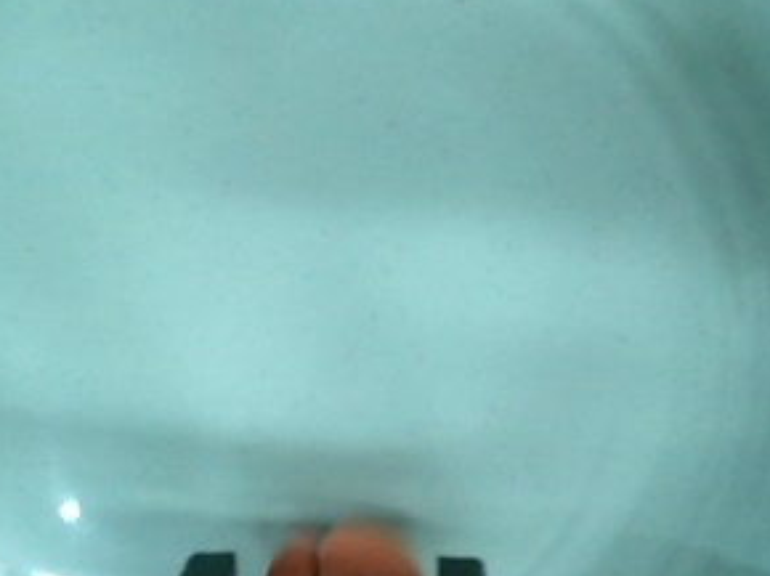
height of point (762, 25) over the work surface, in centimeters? 2.0
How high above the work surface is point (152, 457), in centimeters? 0.0
